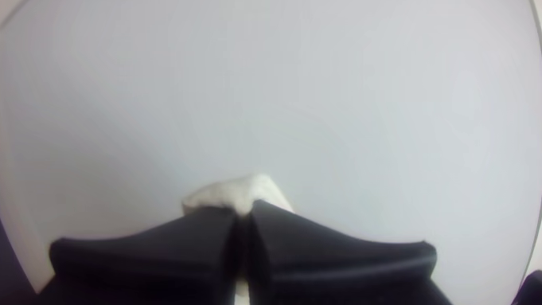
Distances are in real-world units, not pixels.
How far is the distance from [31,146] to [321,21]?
40.27 inches

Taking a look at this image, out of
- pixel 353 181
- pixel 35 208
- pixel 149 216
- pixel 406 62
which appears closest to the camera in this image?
pixel 406 62

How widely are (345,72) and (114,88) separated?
0.54 meters

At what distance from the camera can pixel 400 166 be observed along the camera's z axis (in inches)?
20.45

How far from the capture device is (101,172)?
0.66m

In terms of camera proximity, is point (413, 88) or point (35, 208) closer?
point (413, 88)

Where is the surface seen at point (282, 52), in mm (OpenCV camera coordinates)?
(24, -192, 501)

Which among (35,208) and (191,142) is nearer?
(191,142)

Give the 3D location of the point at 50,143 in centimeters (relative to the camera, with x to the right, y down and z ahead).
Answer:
(-71.7, -1.4, 68.2)

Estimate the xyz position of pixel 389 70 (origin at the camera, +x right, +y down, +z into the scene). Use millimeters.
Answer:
(232, -153, 476)

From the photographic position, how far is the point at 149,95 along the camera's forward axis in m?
0.57

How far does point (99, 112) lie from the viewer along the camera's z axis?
609mm

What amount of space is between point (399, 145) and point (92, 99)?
0.75m

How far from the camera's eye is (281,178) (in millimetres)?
566

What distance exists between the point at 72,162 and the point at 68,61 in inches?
12.13

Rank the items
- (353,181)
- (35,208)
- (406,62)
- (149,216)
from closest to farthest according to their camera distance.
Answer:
(406,62)
(353,181)
(149,216)
(35,208)

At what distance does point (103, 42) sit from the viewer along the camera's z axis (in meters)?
0.56

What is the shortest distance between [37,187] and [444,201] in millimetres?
1296

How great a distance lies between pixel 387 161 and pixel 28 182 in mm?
1225

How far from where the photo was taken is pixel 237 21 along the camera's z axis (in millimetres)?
497

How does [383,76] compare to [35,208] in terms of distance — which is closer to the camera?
[383,76]

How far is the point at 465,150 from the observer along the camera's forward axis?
19.09 inches

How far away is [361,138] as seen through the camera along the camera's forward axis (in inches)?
20.42
